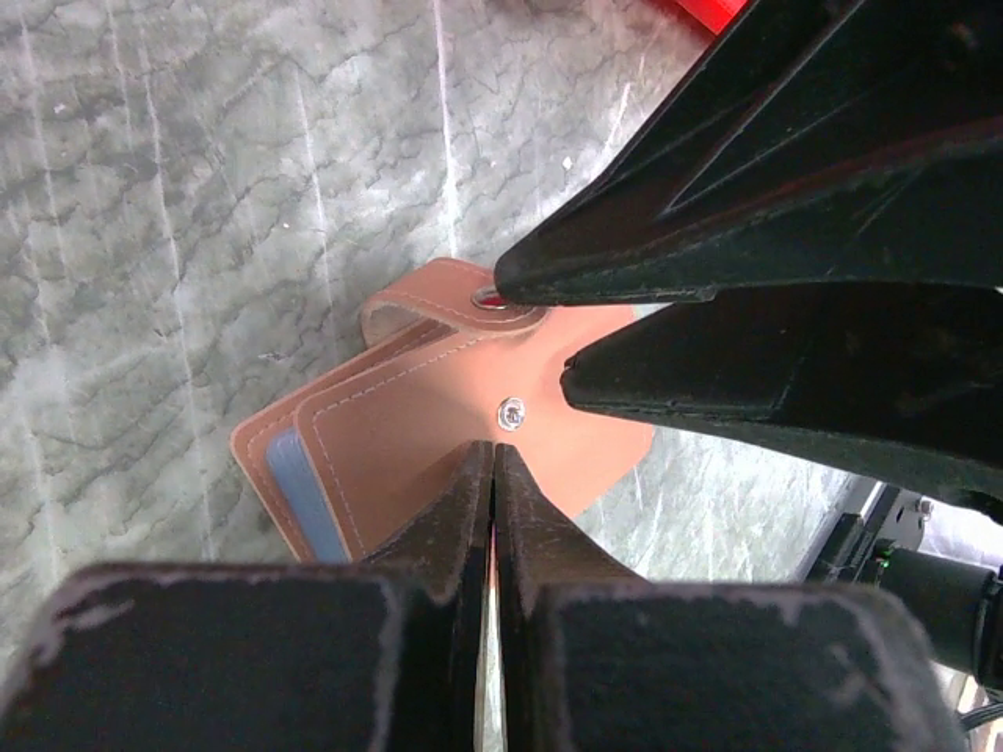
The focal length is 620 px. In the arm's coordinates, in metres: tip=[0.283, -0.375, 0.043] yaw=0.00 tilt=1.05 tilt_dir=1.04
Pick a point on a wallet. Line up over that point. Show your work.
Wallet: pixel (353, 453)
Going straight down, the gripper lands at: (430, 444)
Gap right in the picture ≈ -0.039 m
Gap up in the picture ≈ 0.004 m
Picture right, in the arm's axes = (cos(yaw), sin(yaw)) = (cos(0.00), sin(0.00)) = (1.000, 0.000)
Picture up, in the arm's axes = (-sin(yaw), cos(yaw)) = (0.000, 1.000)
Move = gap right × picture right + gap up × picture up = -0.039 × (1.000, 0.000) + 0.004 × (0.000, 1.000) = (-0.039, 0.004) m
Goal = tip + move = (0.283, -0.375) + (-0.039, 0.004) = (0.244, -0.371) m
Length of the move = √((-0.039)² + 0.004²) = 0.039 m
Lined up before the move (within 0.02 m)? 0.039 ≥ 0.02, so no
